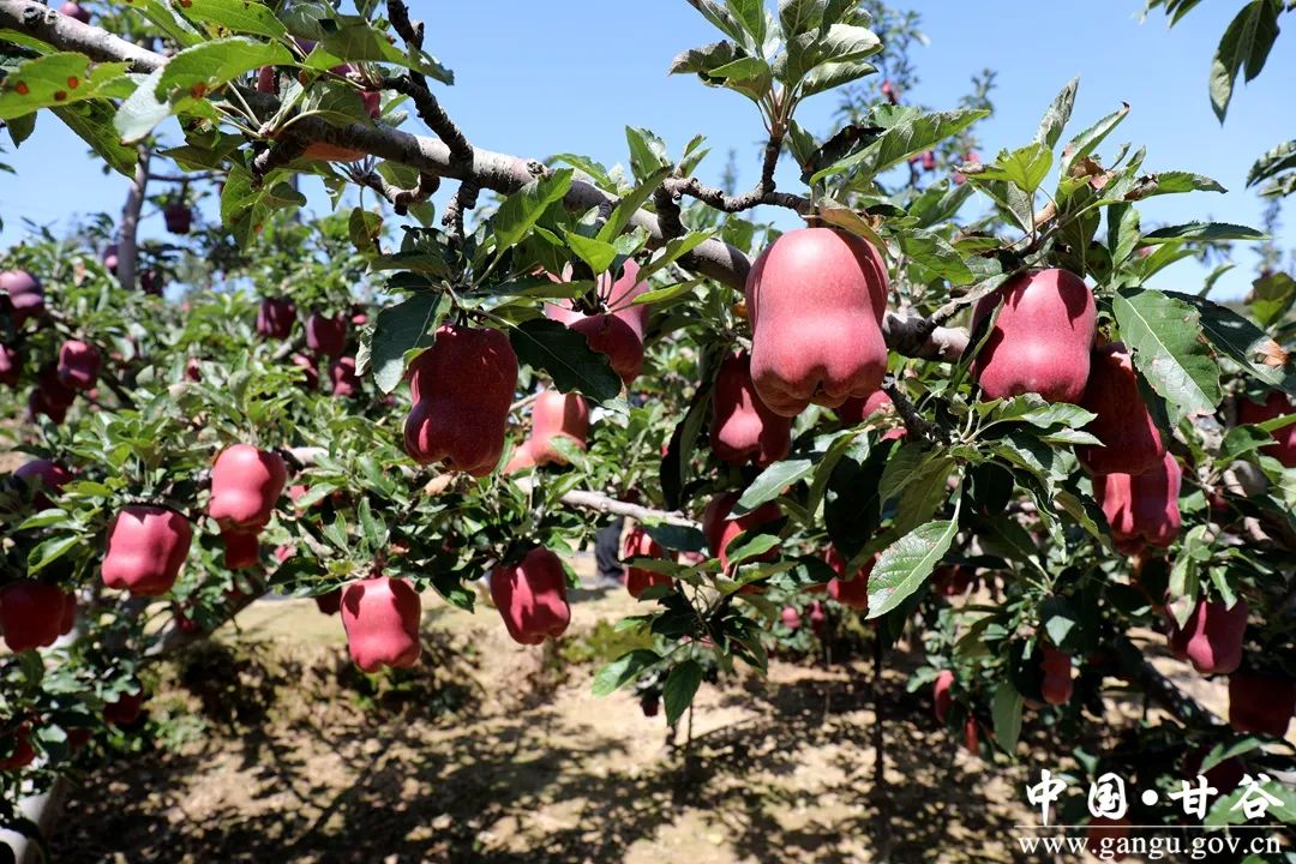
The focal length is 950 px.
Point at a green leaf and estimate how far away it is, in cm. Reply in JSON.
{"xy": [903, 143], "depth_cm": 44.3}
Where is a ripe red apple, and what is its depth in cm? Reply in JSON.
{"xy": [816, 321], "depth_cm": 44.4}
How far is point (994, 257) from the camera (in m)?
0.494
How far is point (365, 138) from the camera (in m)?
0.410
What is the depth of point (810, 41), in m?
0.422
